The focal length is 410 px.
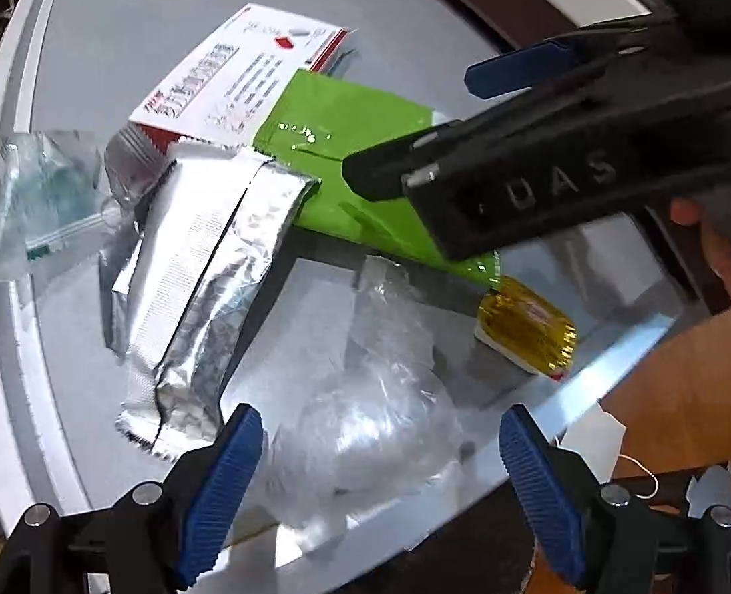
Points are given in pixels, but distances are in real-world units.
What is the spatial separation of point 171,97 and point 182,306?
107 millimetres

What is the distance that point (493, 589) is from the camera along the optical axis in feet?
1.113

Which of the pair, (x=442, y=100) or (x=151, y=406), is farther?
(x=442, y=100)

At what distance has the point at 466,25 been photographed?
308mm

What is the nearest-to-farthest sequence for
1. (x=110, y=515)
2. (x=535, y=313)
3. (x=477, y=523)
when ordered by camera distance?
(x=110, y=515) → (x=535, y=313) → (x=477, y=523)

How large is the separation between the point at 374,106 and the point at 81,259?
0.145 meters

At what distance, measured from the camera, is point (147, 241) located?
13.4 centimetres

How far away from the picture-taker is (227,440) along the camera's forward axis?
0.091 meters

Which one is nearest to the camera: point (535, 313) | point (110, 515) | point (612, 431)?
point (110, 515)

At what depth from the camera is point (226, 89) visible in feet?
0.556

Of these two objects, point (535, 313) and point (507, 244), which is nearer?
point (507, 244)

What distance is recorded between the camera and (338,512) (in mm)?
127

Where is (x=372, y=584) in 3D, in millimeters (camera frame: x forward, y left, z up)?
(393, -6, -335)

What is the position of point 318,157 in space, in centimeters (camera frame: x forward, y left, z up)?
(15.9, 1.9, 5.6)

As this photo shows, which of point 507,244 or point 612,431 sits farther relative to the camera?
point 612,431

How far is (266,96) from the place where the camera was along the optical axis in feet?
0.569

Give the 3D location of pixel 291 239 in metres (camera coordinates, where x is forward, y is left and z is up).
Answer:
(0.169, 0.031, 0.024)

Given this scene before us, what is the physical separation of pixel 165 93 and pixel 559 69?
17.8 cm

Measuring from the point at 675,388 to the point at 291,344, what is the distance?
1504mm

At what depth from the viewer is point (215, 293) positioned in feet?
0.423

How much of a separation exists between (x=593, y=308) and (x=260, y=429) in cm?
18.4

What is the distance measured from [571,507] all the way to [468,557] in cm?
43.6

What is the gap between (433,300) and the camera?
0.175 metres
